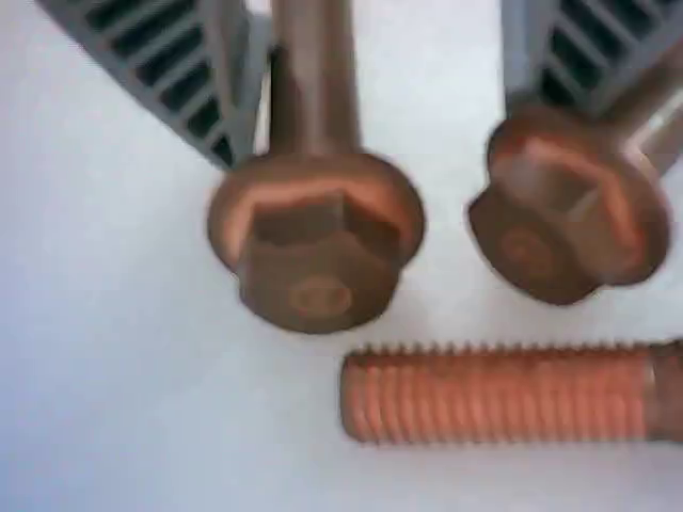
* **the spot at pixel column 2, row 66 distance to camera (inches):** 4.8
